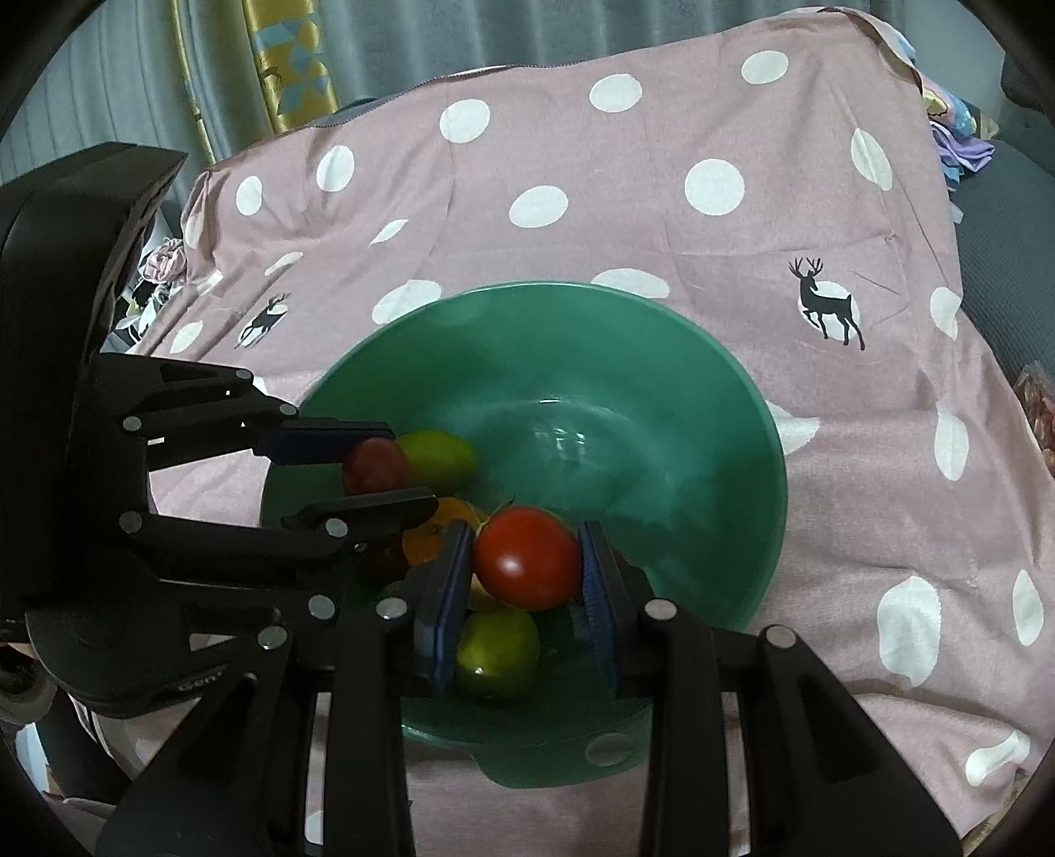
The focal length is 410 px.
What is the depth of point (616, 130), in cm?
37.2
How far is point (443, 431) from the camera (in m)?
0.210
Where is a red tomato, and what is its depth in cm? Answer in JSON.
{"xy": [525, 554], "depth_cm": 10.3}
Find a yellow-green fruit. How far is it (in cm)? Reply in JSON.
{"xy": [500, 647], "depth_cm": 13.5}
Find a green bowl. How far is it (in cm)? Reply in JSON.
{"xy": [595, 403], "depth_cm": 22.3}
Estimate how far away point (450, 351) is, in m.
0.217
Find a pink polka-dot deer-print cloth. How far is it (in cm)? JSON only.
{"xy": [752, 180], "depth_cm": 31.5}
